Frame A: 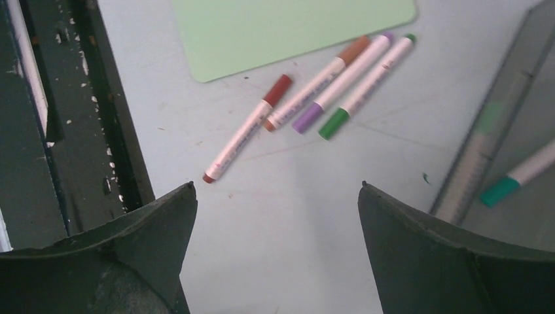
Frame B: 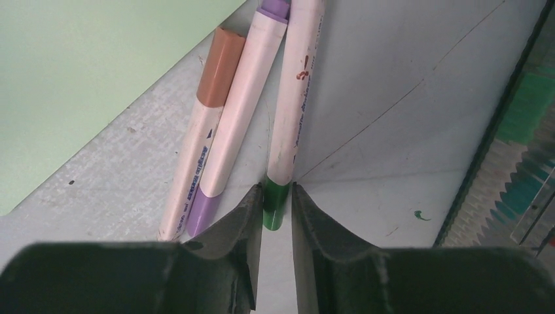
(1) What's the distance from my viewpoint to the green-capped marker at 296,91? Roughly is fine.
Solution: 0.11 metres.
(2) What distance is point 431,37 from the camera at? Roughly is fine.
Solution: 0.12 metres.
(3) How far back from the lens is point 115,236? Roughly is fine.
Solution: 0.16 metres.
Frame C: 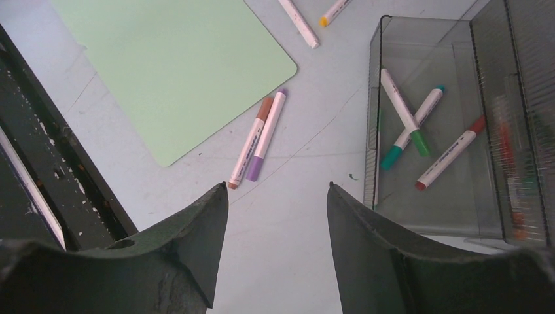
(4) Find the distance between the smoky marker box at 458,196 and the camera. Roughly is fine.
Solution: 0.33 metres.
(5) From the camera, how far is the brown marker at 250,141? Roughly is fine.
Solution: 0.35 metres.
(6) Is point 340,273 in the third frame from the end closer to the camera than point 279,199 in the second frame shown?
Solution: No.
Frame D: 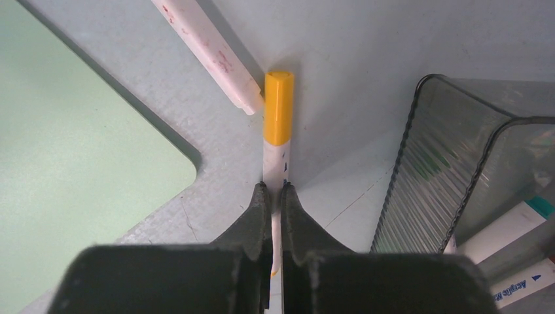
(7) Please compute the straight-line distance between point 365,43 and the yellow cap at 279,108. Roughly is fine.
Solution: 0.04 metres.
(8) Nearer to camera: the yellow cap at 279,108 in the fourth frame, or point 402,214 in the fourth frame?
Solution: The yellow cap at 279,108 in the fourth frame.
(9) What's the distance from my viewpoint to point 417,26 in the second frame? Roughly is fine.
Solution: 0.11 metres.
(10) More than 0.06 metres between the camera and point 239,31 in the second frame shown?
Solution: Yes.
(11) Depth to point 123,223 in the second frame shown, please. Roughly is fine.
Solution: 0.16 metres.
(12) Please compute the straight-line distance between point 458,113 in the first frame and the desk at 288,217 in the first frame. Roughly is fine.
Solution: 0.18 metres.
